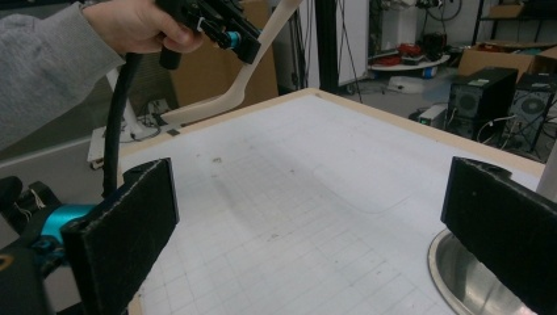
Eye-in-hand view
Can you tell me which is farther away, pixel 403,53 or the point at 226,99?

Pixel 403,53.

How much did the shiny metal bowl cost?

Can't tell from the photo.

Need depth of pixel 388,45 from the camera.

123.8 in.

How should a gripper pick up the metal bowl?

Pinch it gently by the rim.

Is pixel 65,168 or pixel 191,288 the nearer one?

Pixel 191,288.

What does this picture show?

A white tabletop with faint grid lines is seen between two black gripper fingers, with a metal bowl at the right, a person's hand holding a black device at the upper left, and a cluttered room behind.

